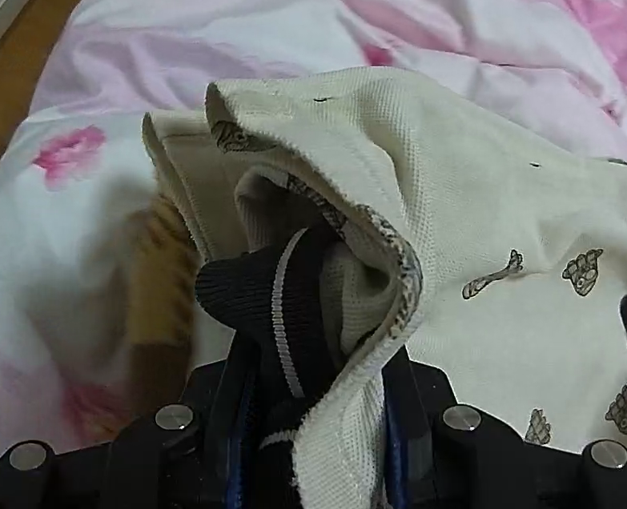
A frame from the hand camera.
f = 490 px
### Tell me the distance from the viewpoint to the point at (166, 71). Report lengths in millimetres.
Looks like 440 mm.

### Tell me the distance from the viewpoint to the point at (204, 428). Report lengths in millimetres.
Looks like 83 mm.

### Tell me the distance from the viewpoint to the point at (126, 239). Report lengths in millimetres.
Looks like 352 mm.

### Tell me the distance from the viewpoint to the point at (552, 485). Report lengths in millimetres.
Looks like 73 mm.

